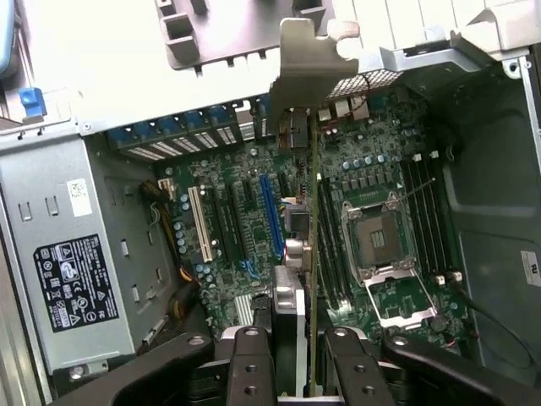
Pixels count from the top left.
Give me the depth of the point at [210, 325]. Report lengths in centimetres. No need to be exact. ~39 centimetres
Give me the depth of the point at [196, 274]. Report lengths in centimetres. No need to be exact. ~38 centimetres
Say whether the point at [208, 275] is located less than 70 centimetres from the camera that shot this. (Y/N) Y
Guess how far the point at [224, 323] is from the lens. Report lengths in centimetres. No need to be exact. ~39 centimetres
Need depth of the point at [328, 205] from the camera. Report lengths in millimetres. ~385 millimetres
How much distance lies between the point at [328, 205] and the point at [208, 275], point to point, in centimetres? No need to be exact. ~16 centimetres
